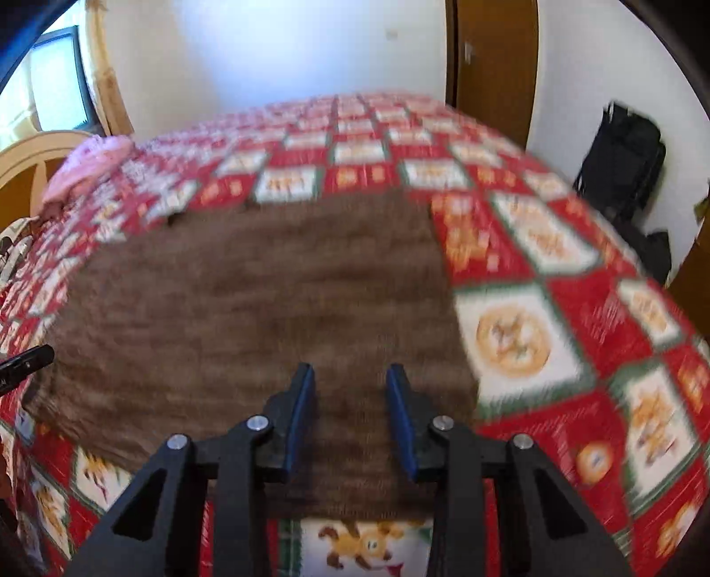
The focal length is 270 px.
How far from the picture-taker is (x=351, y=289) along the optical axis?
0.164 m

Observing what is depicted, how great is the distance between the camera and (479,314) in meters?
0.169

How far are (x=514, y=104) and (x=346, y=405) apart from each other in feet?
8.674

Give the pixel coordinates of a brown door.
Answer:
(492, 57)

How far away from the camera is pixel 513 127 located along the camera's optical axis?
1.677m

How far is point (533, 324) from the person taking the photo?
159 mm

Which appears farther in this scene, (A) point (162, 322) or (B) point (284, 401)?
(A) point (162, 322)

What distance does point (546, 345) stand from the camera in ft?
0.479

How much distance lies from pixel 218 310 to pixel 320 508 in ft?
0.425

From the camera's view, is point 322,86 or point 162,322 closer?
point 162,322

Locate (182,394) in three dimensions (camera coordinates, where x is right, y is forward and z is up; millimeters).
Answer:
(-91, 126, -50)

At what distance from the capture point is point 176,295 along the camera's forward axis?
17.5cm

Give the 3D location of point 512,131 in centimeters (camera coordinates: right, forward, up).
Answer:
(146.0, 170.9, 151.4)

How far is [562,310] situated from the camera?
16.4 cm

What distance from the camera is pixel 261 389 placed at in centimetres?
12.8

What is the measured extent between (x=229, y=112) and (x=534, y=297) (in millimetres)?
2247

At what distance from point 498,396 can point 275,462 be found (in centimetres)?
12.5

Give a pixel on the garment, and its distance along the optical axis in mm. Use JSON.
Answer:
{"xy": [266, 310], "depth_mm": 157}

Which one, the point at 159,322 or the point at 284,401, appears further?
the point at 159,322
